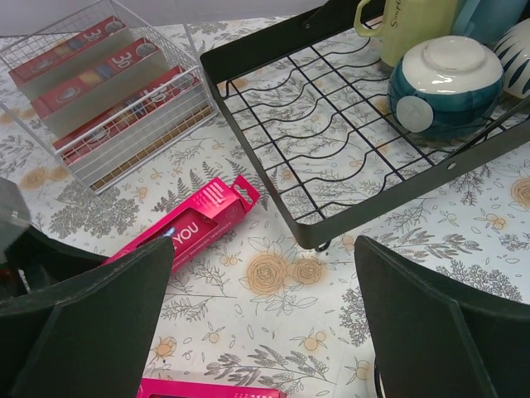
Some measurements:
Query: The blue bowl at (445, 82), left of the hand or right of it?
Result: right
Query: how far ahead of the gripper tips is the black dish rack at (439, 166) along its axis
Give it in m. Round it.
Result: 0.13 metres
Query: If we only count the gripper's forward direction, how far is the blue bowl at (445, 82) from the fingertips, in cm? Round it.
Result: 21 centimetres
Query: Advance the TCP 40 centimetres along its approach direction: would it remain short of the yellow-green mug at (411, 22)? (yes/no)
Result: no
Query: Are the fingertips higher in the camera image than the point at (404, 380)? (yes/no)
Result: yes
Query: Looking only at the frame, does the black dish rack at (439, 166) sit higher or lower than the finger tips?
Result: higher
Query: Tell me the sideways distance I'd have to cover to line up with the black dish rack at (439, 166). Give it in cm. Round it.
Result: right 15 centimetres
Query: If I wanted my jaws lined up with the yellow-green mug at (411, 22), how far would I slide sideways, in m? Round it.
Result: right 0.16 metres
